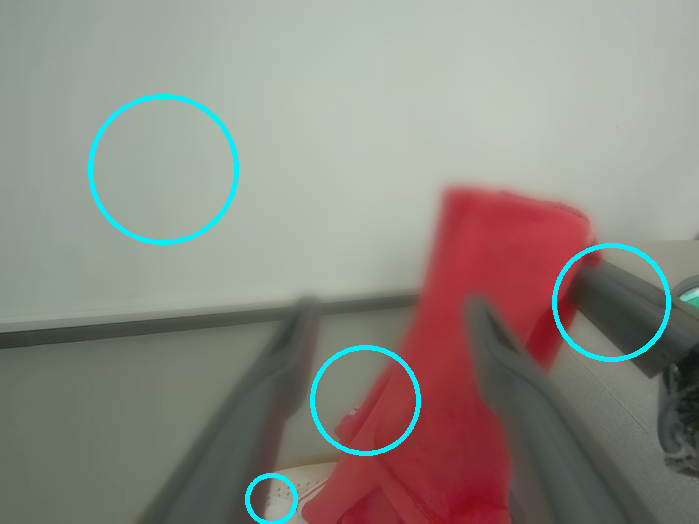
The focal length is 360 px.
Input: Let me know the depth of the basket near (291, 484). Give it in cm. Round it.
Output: About 46 centimetres from the camera.
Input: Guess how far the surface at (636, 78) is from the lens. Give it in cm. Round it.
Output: It's roughly 80 centimetres from the lens.
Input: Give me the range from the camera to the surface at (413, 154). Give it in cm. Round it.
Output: Roughly 73 centimetres.
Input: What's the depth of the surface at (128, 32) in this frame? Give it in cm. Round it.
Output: 50 centimetres or so.
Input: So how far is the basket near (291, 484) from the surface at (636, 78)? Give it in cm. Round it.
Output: 113 centimetres
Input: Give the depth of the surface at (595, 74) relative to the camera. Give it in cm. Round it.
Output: It's roughly 76 centimetres from the lens.
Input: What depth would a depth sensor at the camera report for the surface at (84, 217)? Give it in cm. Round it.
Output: It's 61 centimetres away.
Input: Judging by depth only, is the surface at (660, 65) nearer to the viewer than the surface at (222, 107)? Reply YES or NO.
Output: NO.
